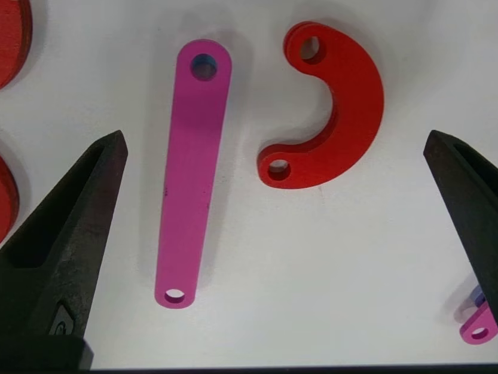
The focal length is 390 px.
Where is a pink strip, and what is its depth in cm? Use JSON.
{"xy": [201, 85], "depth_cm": 13.8}
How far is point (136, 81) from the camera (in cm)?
14.8
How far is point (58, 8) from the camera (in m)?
0.134
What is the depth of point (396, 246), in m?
0.194
